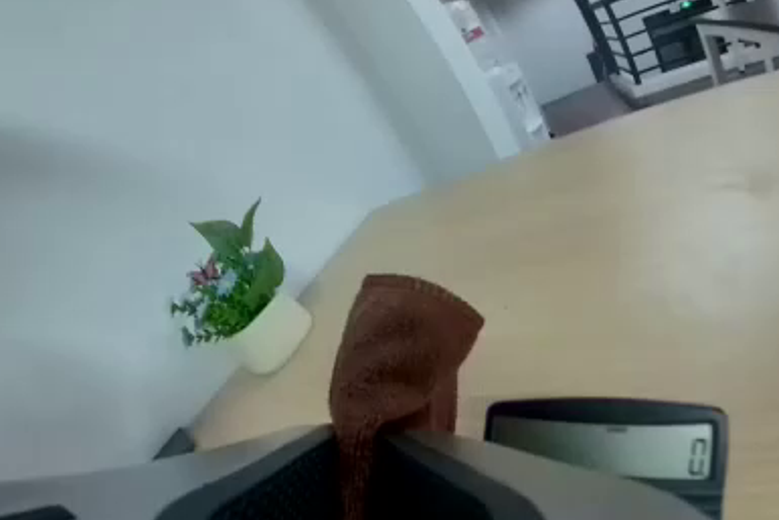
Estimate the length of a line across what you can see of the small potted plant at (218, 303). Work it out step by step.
Real size ≈ 16.0 cm
Edge pixels: (182, 319), (284, 274)
Size in pixels = √((284 - 182)² + (319 - 274)²) = 111 px
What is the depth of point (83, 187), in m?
0.38
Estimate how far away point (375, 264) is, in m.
0.53
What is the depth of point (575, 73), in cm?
369.7
